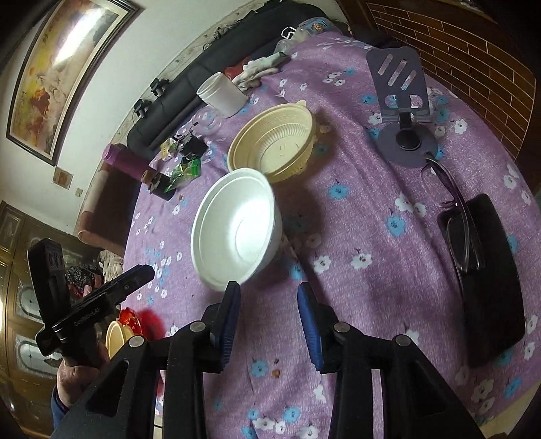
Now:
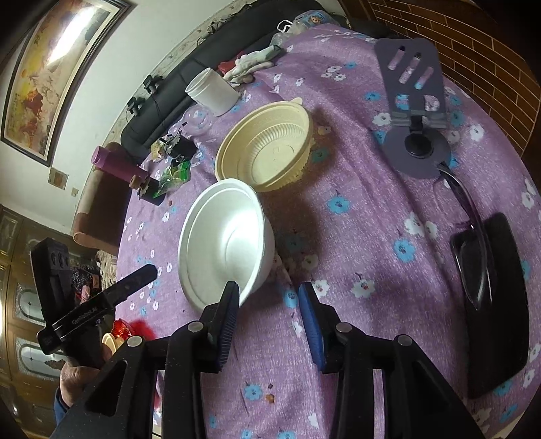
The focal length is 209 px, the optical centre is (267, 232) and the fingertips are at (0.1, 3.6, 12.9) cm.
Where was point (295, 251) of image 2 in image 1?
[300, 232]
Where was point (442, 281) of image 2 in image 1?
[431, 250]
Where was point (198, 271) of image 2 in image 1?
[210, 255]
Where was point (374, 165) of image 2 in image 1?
[368, 156]
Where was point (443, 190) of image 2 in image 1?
[429, 177]
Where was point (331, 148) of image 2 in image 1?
[331, 144]
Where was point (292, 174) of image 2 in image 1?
[297, 166]
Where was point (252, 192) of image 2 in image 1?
[264, 178]
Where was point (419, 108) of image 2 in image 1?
[405, 106]
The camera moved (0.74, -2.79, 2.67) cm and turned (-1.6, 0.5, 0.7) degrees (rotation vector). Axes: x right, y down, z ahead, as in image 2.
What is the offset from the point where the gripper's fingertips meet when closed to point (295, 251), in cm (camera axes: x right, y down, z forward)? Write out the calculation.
Match in image 1: (300, 232)
Lens distortion: small
Without the rotation = (300, 232) rotated by (1.6, -0.5, -0.7) degrees = (298, 226)
Parallax in y = 226 − 251 = -25 px
Pixels from centre = 226 − 232 = -6 px
Depth = (focal length × move down − pixels from centre × move ahead) ÷ parallax = (209 × (-2.79) − (-6) × 2.67) ÷ (-25) = (-583.11 − (-16.02)) ÷ (-25) = -567.09 ÷ (-25) = 22.7 cm
Right of the camera = (x − centre x) × depth ÷ focal length = (295 − 267) × 22.7 ÷ 209 = 3.0 cm
Down from the camera = (y − centre y) × depth ÷ focal length = (251 − 232) × 22.7 ÷ 209 = 2.1 cm
From the fingertips = (right, down, depth) − fingertips = (3.0, 2.1, 22.7) − (0.1, 3.6, 12.9) = (2.9, -1.5, 9.8) cm
If I closed now, would that point be between the fingertips? no
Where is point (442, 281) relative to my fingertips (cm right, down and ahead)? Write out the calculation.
Match in image 1: (431, 250)
Lens distortion: too large to triangulate
Depth ≈ 11.5 cm
Right of the camera ≈ 13.5 cm
Down from the camera ≈ 3.8 cm
From the fingertips = (right, down, depth) − fingertips = (13.5, 3.8, 11.5) − (0.1, 3.6, 12.9) = (13.4, 0.2, -1.4) cm
If I closed now, would that point be between the fingertips? no
